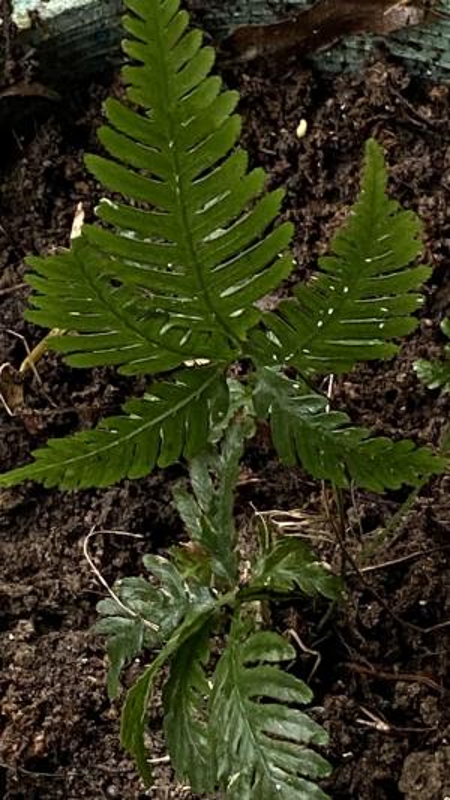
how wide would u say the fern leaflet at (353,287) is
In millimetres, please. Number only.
37
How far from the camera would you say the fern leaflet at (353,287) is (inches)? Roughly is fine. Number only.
26
